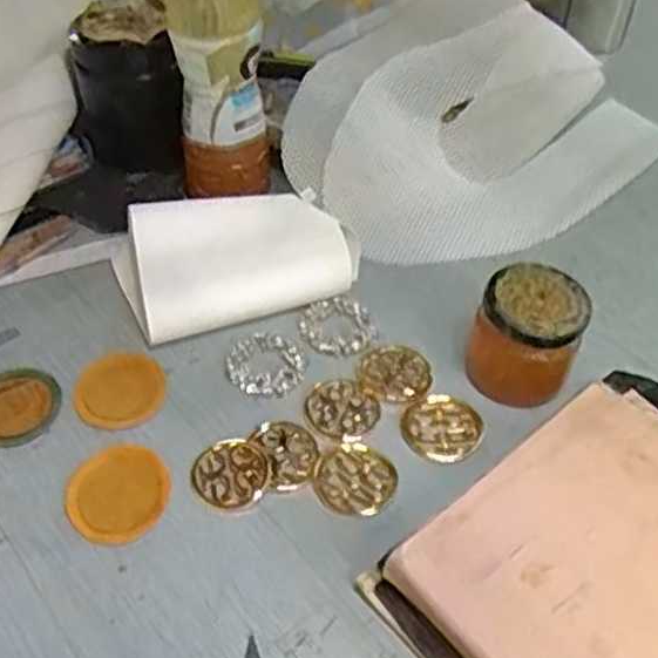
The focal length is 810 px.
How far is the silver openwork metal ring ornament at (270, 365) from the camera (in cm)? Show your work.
Edges: (224, 365), (306, 365)
True size ~ 5.3 cm
Size in pixels = 306 - 224 = 82 px
Distance = focal length * true size / size in pixels = 810 * 5.3 / 82 = 52.4 cm
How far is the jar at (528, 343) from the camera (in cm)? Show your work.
Edges: (553, 266), (497, 403)
True size ~ 8.7 cm
Size in pixels = sqrt((553 - 497)**2 + (403 - 266)**2) = 148 px
Distance = focal length * true size / size in pixels = 810 * 8.7 / 148 = 47.6 cm
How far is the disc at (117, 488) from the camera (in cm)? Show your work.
Edges: (64, 495), (171, 495)
True size ~ 6.1 cm
Size in pixels = 171 - 64 = 107 px
Distance = focal length * true size / size in pixels = 810 * 6.1 / 107 = 46.2 cm
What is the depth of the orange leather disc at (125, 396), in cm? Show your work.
Edges: (73, 391), (166, 391)
True size ~ 6.0 cm
Size in pixels = 166 - 73 = 93 px
Distance = focal length * true size / size in pixels = 810 * 6.0 / 93 = 52.3 cm
